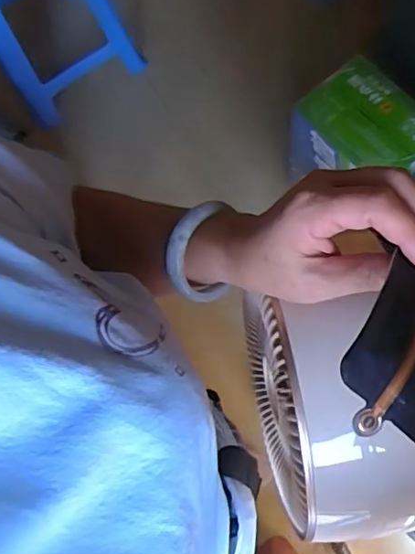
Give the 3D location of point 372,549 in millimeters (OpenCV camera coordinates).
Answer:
(398, 656, 1245)

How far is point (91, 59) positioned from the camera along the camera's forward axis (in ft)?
5.253

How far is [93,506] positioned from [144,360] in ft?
0.219

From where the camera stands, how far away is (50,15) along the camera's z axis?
145.8cm

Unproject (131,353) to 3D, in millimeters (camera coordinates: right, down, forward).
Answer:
(-34, 37, 267)

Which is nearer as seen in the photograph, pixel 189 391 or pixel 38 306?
pixel 38 306

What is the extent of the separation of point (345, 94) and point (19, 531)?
111.2 cm

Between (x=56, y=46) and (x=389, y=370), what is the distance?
4.857 ft

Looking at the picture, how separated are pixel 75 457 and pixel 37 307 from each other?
0.067 meters

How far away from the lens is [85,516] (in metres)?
0.229

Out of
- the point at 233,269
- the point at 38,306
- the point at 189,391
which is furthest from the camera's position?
the point at 233,269

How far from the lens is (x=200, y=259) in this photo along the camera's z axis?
363 millimetres

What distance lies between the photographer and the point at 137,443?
24.7 cm

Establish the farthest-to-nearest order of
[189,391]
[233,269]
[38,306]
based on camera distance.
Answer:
1. [233,269]
2. [189,391]
3. [38,306]

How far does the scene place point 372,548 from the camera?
49.01 inches

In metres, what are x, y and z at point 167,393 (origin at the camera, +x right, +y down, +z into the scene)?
(-0.017, 0.056, 0.266)

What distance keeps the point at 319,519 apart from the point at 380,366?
0.190m

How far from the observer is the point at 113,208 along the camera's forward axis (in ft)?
1.425

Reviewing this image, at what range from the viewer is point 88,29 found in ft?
5.068

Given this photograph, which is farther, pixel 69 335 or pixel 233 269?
pixel 233 269

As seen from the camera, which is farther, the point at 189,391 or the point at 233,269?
the point at 233,269

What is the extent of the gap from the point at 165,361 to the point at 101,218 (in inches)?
7.29

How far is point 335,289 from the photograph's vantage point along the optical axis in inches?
11.73
